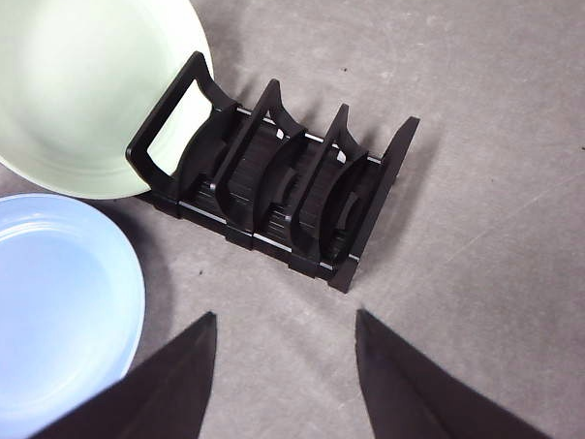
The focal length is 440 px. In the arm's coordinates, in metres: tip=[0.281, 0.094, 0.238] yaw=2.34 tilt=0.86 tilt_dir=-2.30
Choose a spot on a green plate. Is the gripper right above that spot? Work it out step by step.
Green plate: pixel (62, 77)
Where the gripper would land: (305, 402)
Error right in the picture ≈ -0.176 m
Error up in the picture ≈ 0.216 m
Picture right, in the arm's axes = (cos(yaw), sin(yaw)) = (cos(2.34), sin(2.34)) = (-0.696, 0.718)
Picture up, in the arm's axes = (-sin(yaw), cos(yaw)) = (-0.718, -0.696)
Move = error right × picture right + error up × picture up = -0.176 × (-0.696, 0.718) + 0.216 × (-0.718, -0.696) = (-0.033, -0.277) m
Goal = tip + move = (0.281, 0.094) + (-0.033, -0.277) = (0.248, -0.183) m
Distance to move = √((-0.033)² + (-0.277)²) = 0.279 m
Lined up (within 0.02 m)? 0.279 ≥ 0.02, so no
